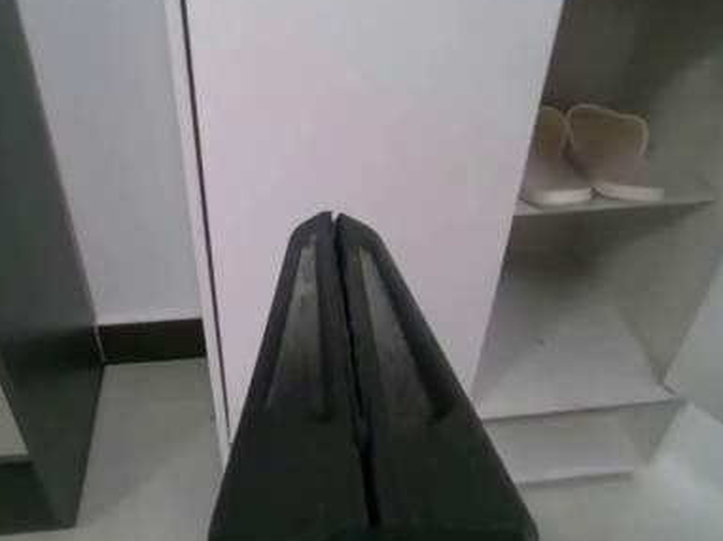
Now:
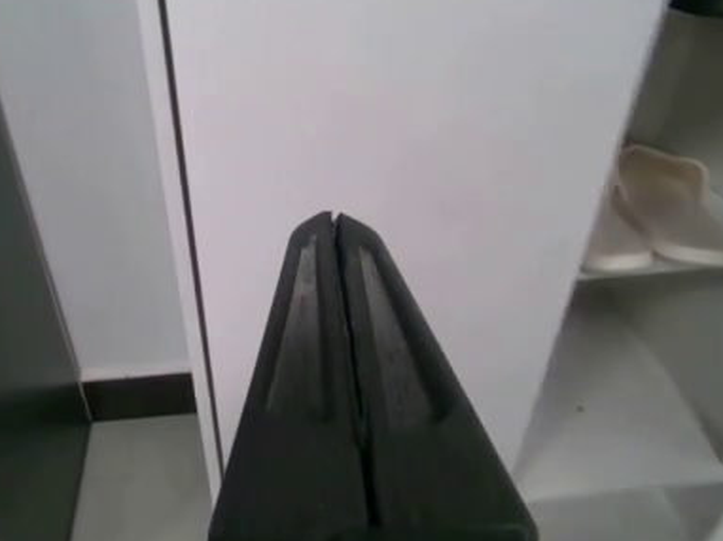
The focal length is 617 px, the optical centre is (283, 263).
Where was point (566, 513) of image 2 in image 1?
[529, 434]
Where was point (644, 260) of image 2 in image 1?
[584, 195]
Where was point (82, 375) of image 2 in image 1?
[97, 320]
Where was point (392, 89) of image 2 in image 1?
[357, 36]
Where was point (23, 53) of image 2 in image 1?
[51, 25]
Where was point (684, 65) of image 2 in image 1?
[631, 36]
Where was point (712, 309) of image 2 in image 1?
[655, 250]
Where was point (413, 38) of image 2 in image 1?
out of view
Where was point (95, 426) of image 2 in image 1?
[108, 369]
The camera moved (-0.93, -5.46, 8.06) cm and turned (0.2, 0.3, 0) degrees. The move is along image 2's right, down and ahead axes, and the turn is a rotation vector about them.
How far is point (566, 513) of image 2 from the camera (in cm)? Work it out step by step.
Match in image 1: (529, 434)
Lens distortion: small
Corrected for the turn = (529, 434) rotated by (-0.2, -0.3, 0) degrees = (526, 436)
Parallax in y = 436 - 513 = -77 px
Pixels from centre = 436 - 263 = 173 px
Depth = (focal length × move down - pixels from centre × move ahead) / parallax = (617 × (-5.46) - 173 × 8.06) / (-77) = (-3368.82 - 1394.38) / (-77) = -4763.2 / (-77) = 61.9 cm
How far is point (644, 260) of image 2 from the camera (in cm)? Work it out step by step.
Match in image 1: (584, 195)
Lens distortion: small
Corrected for the turn = (584, 195) rotated by (-0.2, -0.3, 0) degrees = (580, 197)
Parallax in x = 580 - 644 = -64 px
Pixels from centre = 580 - 283 = 297 px
Depth = (focal length × move right - pixels from centre × move ahead) / parallax = (617 × (-0.93) - 297 × 8.06) / (-64) = (-573.81 - 2393.82) / (-64) = -2967.63 / (-64) = 46.4 cm
